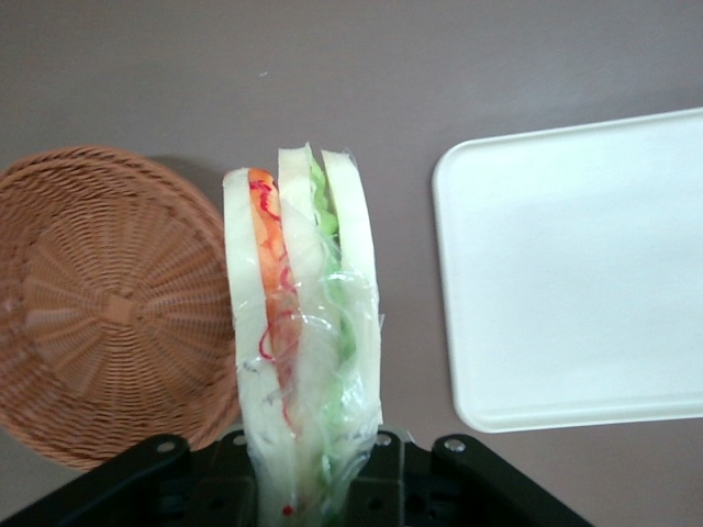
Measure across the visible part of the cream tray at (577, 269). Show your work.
Actual size ≈ 26.9 cm
Opposite edges: (565, 128), (588, 425)
Apparent size = √((588 - 565)² + (425 - 128)²) = 298 px
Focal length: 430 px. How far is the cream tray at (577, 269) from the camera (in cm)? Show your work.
Depth = focal length × actual size / apparent size = 430 × 26.9 / 298 = 38.8 cm
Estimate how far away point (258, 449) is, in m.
0.102
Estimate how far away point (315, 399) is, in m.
0.105
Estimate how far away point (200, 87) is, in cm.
38.1
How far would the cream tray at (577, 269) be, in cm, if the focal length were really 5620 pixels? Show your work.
Depth = focal length × actual size / apparent size = 5620 × 26.9 / 298 = 507.3 cm
